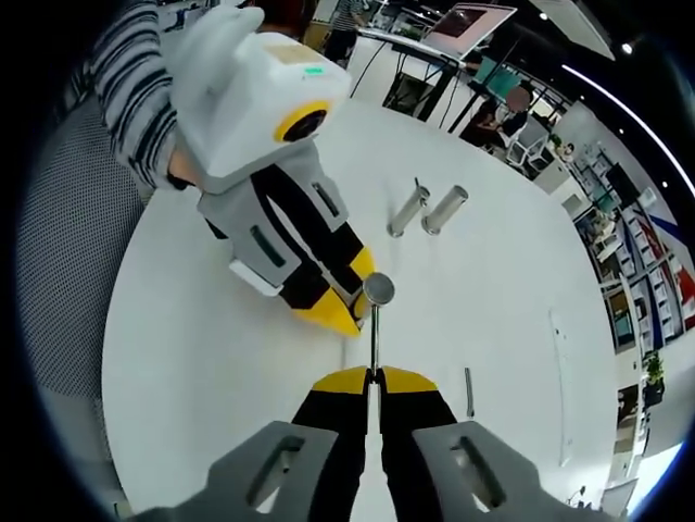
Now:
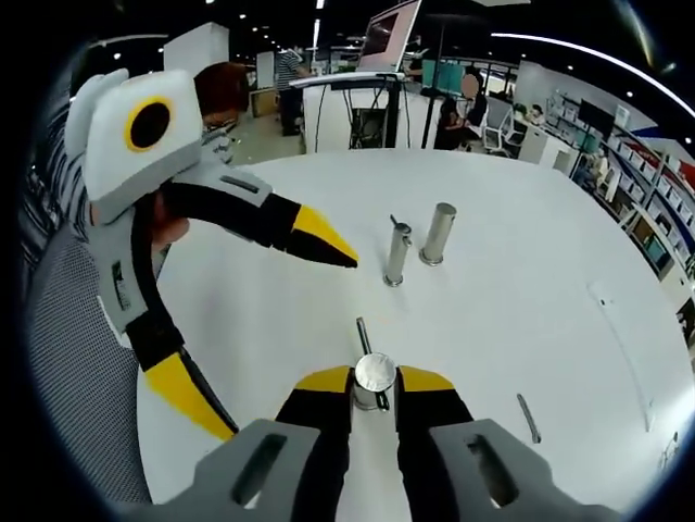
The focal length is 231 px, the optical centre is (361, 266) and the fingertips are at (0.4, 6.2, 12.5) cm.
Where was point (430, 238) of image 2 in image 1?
[437, 210]
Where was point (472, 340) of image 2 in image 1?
[443, 307]
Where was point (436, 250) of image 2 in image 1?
[437, 222]
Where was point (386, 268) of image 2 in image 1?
[392, 218]
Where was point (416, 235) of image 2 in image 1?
[425, 203]
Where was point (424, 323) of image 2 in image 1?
[409, 276]
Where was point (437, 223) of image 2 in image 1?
[448, 200]
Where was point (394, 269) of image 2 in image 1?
[400, 222]
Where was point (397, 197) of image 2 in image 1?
[419, 165]
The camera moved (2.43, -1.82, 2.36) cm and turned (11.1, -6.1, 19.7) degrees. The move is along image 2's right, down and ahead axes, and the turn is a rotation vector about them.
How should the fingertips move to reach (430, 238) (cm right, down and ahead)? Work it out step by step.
Match in image 1: (437, 210)
Lens distortion: too large to triangulate
Estimated depth ≈ 21.7 cm
Right of the camera ≈ 6.7 cm
Down from the camera ≈ -2.7 cm
Offset = (right, down, depth) - fingertips = (6.7, -2.7, 21.7) - (0.4, 6.2, 12.5) = (6.3, -8.9, 9.2) cm
Between the fingers? no
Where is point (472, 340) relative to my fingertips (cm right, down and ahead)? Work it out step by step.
Match in image 1: (443, 307)
Lens distortion: too large to triangulate
Estimated depth ≈ 17.5 cm
Right of the camera ≈ 9.6 cm
Down from the camera ≈ 6.5 cm
Offset = (right, down, depth) - fingertips = (9.6, 6.5, 17.5) - (0.4, 6.2, 12.5) = (9.2, 0.3, 5.0) cm
Between the fingers? no
